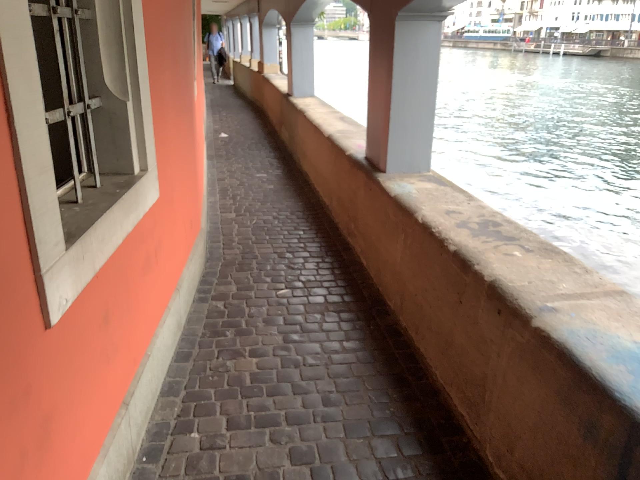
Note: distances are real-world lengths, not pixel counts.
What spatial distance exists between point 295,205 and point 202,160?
3.86 ft

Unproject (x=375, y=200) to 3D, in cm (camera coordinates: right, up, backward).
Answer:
(35, 23, -307)

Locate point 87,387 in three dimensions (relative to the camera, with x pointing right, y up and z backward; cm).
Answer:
(-61, -39, -143)

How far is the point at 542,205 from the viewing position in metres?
2.46

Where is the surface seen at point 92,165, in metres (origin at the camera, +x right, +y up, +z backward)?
(-0.71, 0.24, -1.72)

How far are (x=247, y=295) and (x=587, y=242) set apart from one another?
1680 mm

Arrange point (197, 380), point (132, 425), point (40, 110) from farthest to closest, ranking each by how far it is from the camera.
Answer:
point (197, 380), point (132, 425), point (40, 110)

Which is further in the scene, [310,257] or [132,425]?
[310,257]

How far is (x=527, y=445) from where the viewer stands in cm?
155

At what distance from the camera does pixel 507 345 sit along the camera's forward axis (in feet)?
5.47

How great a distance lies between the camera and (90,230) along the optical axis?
141 centimetres

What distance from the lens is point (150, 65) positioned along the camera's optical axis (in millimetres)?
1942

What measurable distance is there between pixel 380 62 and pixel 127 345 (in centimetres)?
210

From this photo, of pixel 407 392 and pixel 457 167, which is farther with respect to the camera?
pixel 457 167

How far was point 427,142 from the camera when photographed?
3084 millimetres

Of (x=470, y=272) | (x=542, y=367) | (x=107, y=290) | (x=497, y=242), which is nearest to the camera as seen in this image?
(x=542, y=367)

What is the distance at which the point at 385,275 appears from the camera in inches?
116

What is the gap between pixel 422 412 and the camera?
2.06 meters

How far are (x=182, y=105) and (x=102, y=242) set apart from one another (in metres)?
1.25

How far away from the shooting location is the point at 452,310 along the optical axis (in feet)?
6.76

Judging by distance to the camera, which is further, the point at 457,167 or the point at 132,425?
the point at 457,167

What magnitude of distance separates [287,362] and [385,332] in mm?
530

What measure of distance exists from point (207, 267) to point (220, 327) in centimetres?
69
